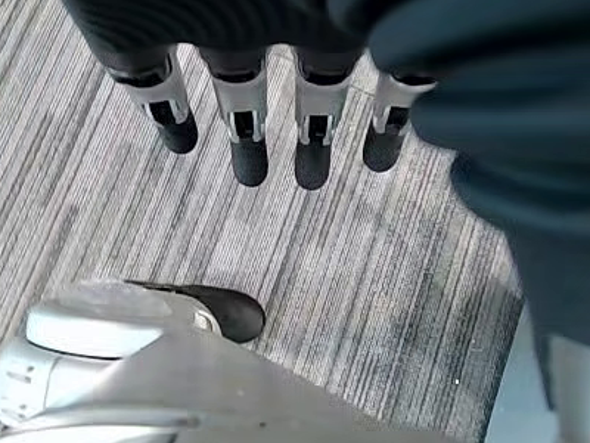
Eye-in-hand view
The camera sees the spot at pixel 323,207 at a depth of 58.8 cm.
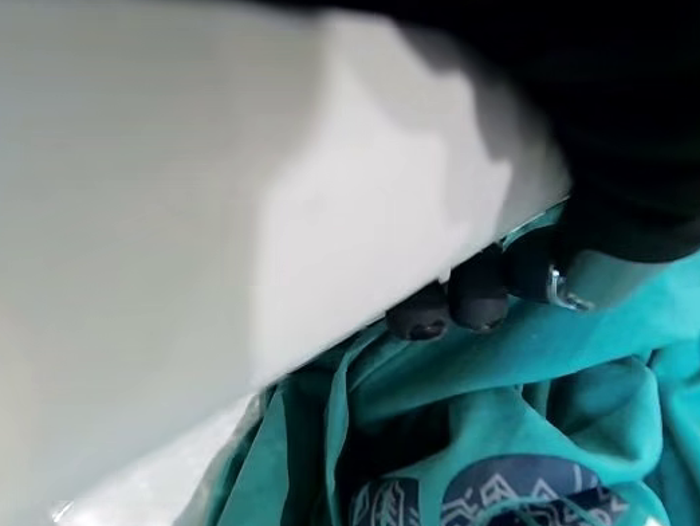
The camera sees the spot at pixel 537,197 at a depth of 7.5 cm.
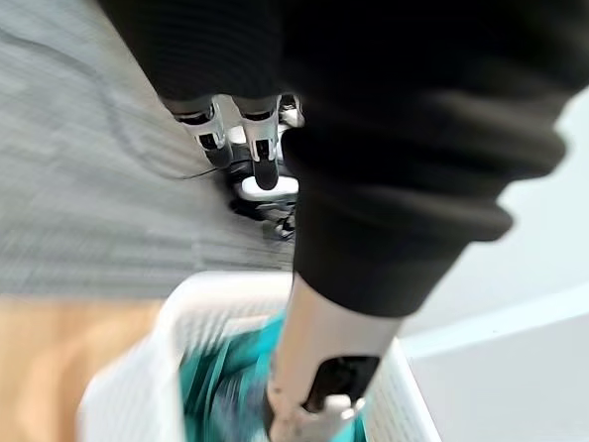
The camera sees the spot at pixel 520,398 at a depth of 25.0 cm.
